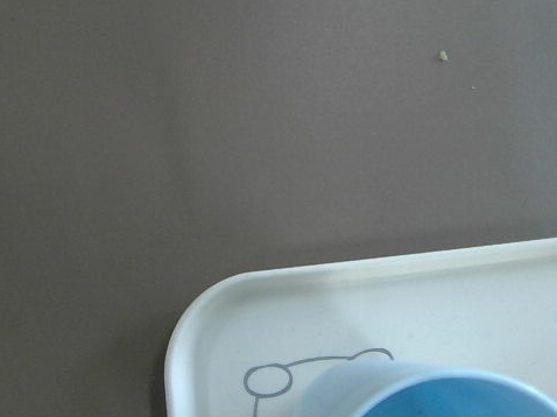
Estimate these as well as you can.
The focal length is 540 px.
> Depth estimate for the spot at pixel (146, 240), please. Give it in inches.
Approx. 8.2 in.
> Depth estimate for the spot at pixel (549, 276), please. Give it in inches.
Approx. 9.4 in.
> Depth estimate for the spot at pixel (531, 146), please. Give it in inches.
Approx. 9.7 in.
